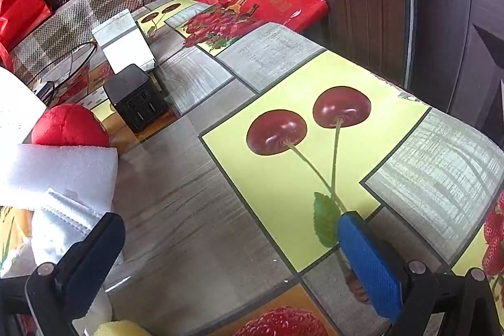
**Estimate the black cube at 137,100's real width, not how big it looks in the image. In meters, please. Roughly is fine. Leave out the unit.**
0.04

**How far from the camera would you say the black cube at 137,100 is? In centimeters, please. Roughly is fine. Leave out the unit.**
20

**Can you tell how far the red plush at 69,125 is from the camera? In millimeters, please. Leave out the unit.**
159

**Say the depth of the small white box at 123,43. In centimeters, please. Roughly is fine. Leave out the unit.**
29

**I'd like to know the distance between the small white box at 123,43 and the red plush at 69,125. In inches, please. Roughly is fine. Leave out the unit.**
7

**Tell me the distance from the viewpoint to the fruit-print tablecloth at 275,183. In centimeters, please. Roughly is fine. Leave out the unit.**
14

